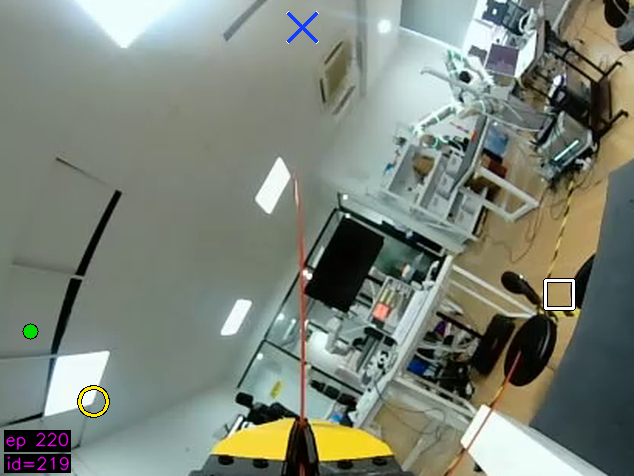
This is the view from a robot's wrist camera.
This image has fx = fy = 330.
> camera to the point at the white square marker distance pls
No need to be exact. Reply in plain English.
The camera's distance to the point at the white square marker comes out to 158 cm.
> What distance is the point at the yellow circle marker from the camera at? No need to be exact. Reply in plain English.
The distance from the camera to the point at the yellow circle marker is 213 cm.
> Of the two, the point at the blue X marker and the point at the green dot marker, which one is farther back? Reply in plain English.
From the camera's viewpoint, the farther of the point at the blue X marker and the point at the green dot marker is the point at the blue X marker.
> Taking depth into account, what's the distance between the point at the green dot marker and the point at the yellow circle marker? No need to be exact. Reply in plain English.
The 3D distance between the point at the green dot marker and the point at the yellow circle marker comes to 124 cm.
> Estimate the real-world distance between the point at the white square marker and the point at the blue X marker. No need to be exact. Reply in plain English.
The vector from the point at the white square marker to the point at the blue X marker has a length of 301 cm.
